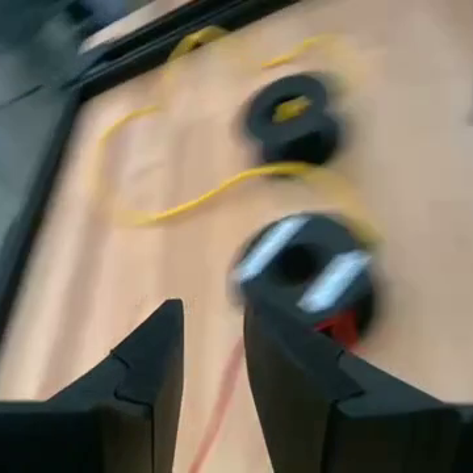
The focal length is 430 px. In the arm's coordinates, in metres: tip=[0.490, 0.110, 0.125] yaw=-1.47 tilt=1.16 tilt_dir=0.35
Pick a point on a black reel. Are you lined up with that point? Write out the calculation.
Black reel: at (298, 137)
Spot straight below the gripper: (340, 448)
Error right in the picture ≈ 0.026 m (measured parallel to the ground, though from here the point appears left of the landing spot)
Error up in the picture ≈ 0.167 m
Picture right, in the arm's axes = (cos(yaw), sin(yaw)) = (cos(-1.47), sin(-1.47)) = (0.101, -0.995)
Picture up, in the arm's axes = (-sin(yaw), cos(yaw)) = (0.995, 0.101)
Move = error right × picture right + error up × picture up = 0.026 × (0.101, -0.995) + 0.167 × (0.995, 0.101) = (0.169, -0.009) m
Goal = tip + move = (0.490, 0.110) + (0.169, -0.009) = (0.659, 0.101) m
Length of the move = √(0.169² + (-0.009)²) = 0.169 m
Lined up (within 0.02 m)? 0.169 ≥ 0.02, so no
